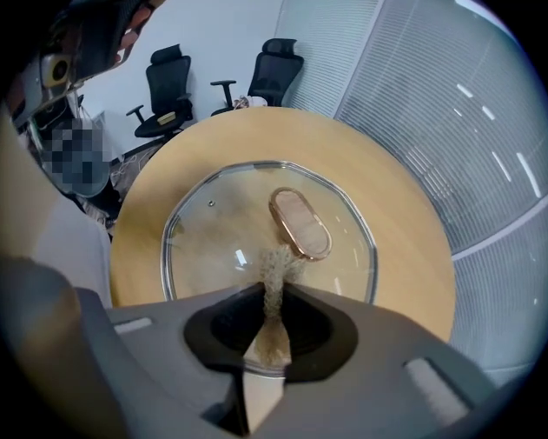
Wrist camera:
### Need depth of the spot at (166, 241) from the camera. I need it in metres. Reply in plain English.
The distance between the lens and the spot at (166, 241) is 0.143 metres.

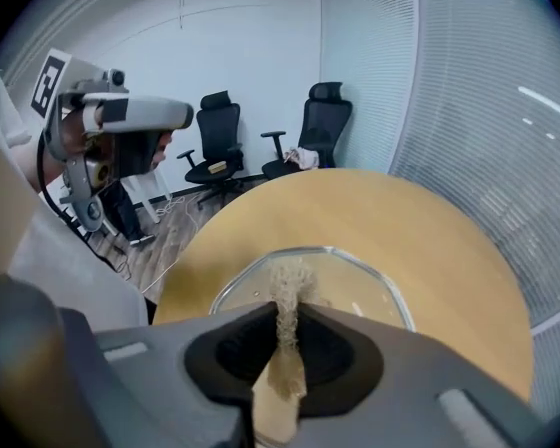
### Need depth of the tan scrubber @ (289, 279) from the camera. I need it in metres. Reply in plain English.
The distance between the lens and the tan scrubber @ (289, 279) is 0.106 metres.

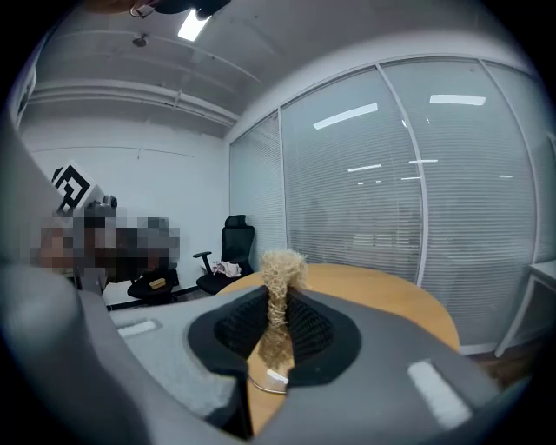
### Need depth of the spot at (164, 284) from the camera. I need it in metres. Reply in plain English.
The distance between the lens and the spot at (164, 284) is 1.034 metres.

